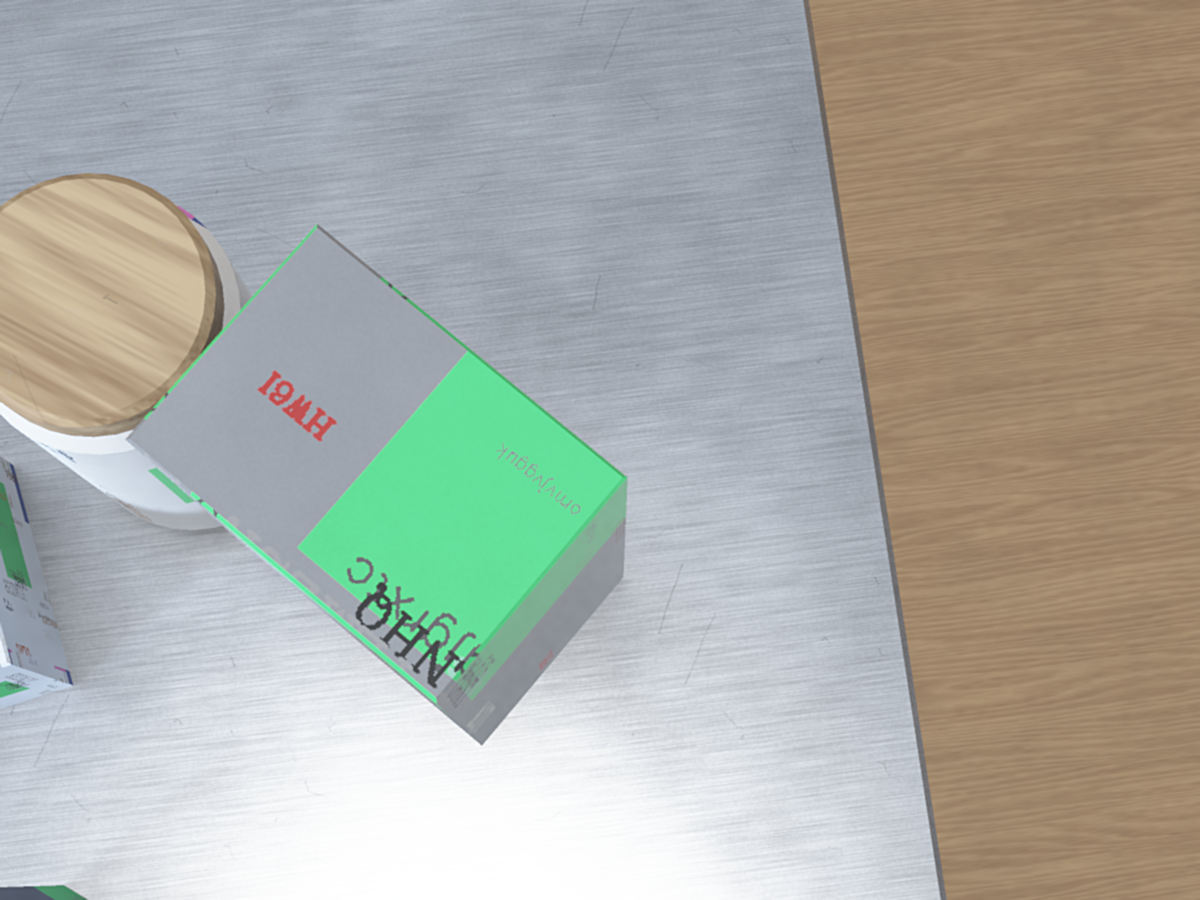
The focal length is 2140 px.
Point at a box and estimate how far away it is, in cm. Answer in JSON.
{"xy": [395, 482], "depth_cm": 44.9}
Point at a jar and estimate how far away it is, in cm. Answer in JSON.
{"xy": [106, 326], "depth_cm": 47.7}
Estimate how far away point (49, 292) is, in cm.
47.8
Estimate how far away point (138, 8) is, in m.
0.64
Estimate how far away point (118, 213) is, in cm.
48.2
